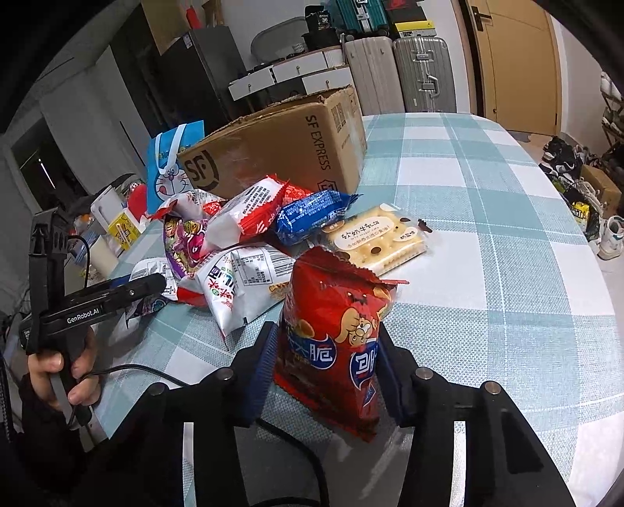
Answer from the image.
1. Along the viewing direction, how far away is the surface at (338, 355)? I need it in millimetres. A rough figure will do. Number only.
90
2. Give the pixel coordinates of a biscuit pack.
(374, 238)
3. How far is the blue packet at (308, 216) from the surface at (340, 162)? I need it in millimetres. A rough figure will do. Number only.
67
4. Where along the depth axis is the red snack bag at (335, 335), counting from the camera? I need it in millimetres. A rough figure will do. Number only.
89
